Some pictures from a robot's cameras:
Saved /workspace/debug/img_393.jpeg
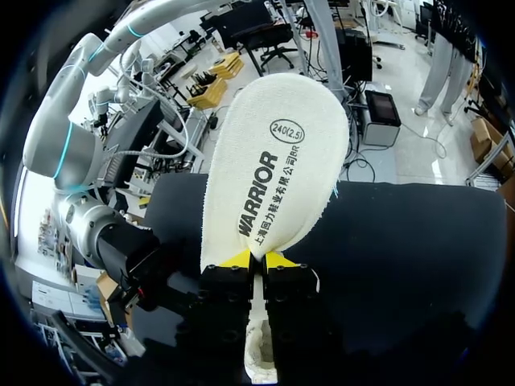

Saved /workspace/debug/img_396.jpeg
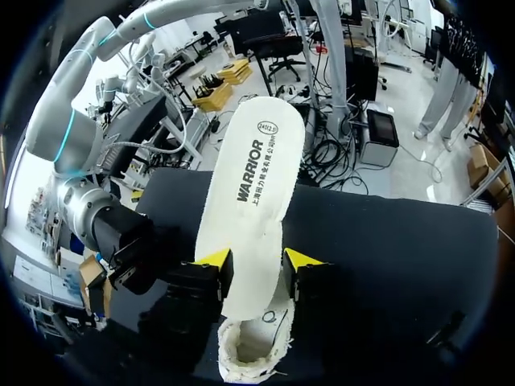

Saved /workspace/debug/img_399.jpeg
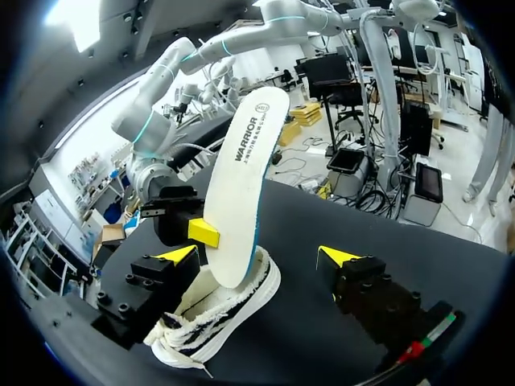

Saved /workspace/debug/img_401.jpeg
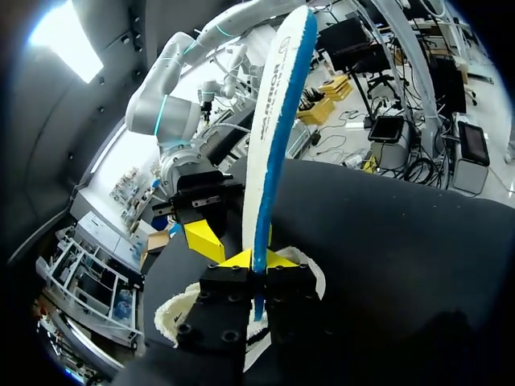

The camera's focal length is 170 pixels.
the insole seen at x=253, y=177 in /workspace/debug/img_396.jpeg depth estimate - 5.5 inches.
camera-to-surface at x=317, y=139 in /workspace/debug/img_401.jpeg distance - 70.7 inches.
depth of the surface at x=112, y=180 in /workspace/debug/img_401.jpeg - 131.4 inches.
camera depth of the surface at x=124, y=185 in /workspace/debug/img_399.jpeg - 126.5 inches.
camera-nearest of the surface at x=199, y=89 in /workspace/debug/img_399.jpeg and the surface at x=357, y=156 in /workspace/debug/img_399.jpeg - The surface at x=357, y=156 in /workspace/debug/img_399.jpeg.
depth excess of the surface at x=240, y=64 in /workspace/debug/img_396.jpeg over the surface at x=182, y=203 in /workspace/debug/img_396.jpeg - 67.9 inches.
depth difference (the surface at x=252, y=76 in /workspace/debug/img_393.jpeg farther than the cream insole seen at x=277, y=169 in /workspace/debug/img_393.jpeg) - 73.8 inches.
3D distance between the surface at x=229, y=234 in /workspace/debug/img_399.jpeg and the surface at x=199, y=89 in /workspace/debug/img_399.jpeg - 55.1 inches.
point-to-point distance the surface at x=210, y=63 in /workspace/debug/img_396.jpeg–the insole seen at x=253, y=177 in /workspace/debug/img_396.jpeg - 181.0 inches.
